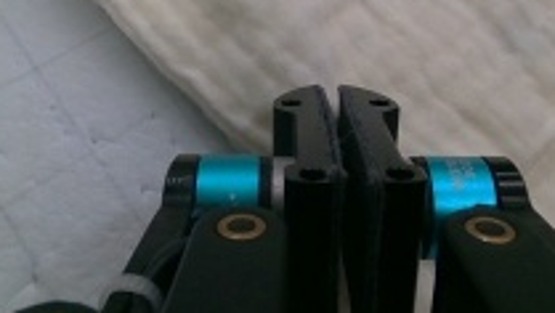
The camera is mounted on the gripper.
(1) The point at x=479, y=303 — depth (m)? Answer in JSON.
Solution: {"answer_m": 0.062}
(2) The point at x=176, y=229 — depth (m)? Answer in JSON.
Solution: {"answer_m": 0.079}
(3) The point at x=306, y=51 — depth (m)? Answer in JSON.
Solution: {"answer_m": 0.118}
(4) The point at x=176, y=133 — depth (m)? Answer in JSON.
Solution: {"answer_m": 0.118}
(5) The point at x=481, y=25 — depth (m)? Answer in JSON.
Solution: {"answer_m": 0.139}
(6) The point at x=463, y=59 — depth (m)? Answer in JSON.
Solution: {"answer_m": 0.133}
